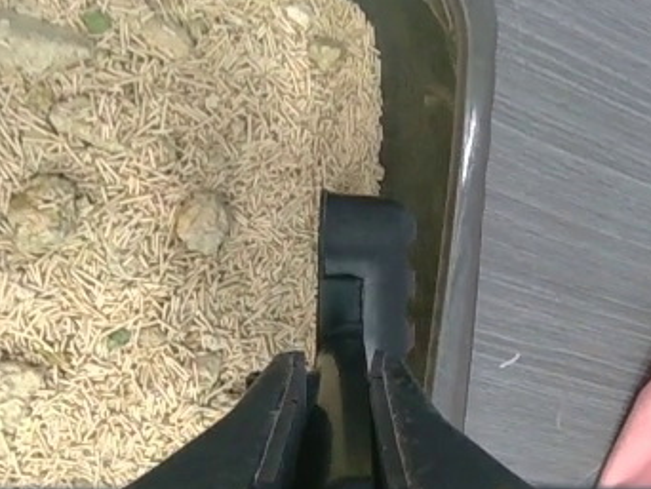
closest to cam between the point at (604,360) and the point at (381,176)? The point at (381,176)
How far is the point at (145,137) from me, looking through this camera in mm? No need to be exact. 286 mm
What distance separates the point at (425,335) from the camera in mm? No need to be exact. 258 mm
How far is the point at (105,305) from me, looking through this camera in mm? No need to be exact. 286 mm
